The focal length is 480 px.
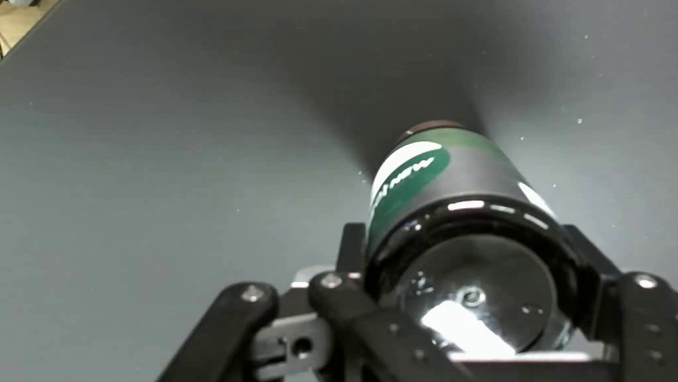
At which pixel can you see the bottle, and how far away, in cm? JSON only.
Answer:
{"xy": [476, 285], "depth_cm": 13.3}

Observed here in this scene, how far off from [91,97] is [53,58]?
2.3 cm

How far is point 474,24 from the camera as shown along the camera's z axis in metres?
0.218

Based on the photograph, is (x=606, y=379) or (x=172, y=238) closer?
(x=606, y=379)

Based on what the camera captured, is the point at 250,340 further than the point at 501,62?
No

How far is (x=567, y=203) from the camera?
244 millimetres

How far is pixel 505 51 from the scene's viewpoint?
220 mm

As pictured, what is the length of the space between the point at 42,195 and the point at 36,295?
0.216 ft

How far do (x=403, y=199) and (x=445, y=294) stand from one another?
32 mm

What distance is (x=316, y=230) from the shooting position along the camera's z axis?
0.862 ft

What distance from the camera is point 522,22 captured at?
215 mm

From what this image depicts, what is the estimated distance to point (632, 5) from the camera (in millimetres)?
208

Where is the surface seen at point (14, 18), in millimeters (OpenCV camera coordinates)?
(-673, -358, 1061)

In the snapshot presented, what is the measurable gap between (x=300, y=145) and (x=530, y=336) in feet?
0.487

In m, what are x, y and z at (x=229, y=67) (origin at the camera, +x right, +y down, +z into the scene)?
(-0.052, -0.059, 0.236)

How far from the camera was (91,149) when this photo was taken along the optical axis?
10.20 inches

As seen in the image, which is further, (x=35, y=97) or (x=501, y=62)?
(x=35, y=97)

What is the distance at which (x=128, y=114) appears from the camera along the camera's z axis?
0.820 ft
